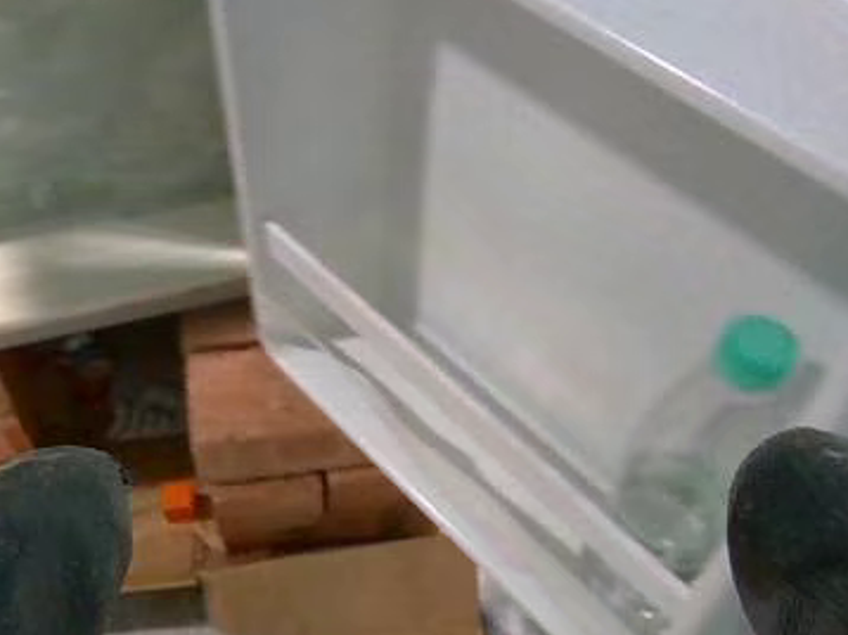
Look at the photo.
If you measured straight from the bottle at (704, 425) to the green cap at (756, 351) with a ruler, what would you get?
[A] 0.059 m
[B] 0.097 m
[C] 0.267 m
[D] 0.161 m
A
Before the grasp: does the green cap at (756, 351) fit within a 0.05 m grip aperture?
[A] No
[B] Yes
B
